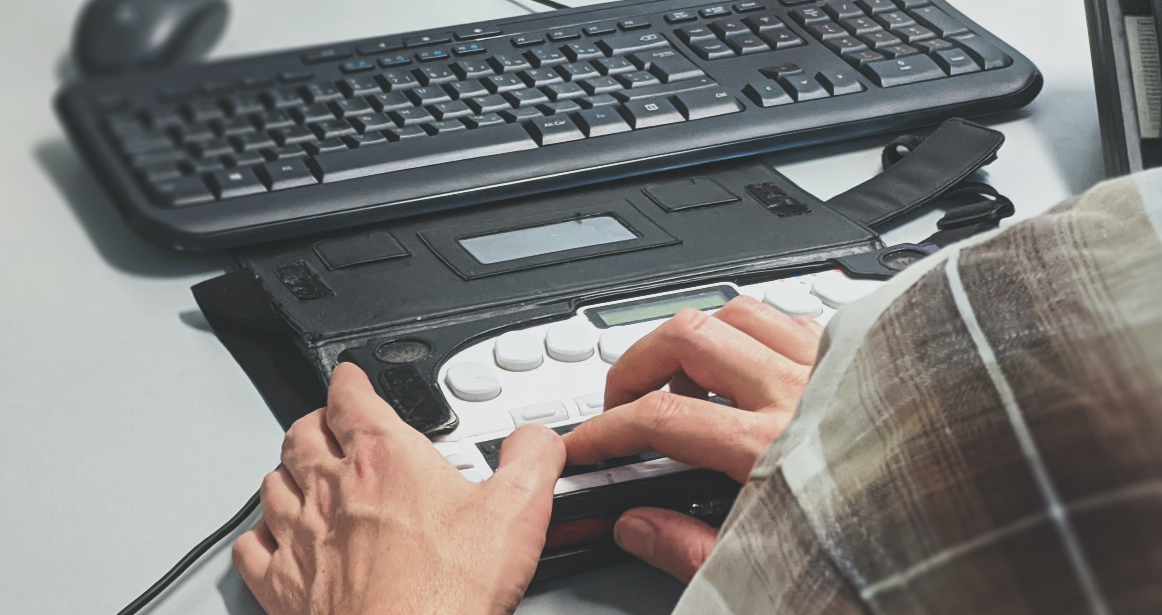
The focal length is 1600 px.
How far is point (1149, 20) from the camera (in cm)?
81.0
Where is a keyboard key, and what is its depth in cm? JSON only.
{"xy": [422, 154], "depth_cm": 74.2}
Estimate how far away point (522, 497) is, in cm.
59.1
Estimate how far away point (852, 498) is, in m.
0.447
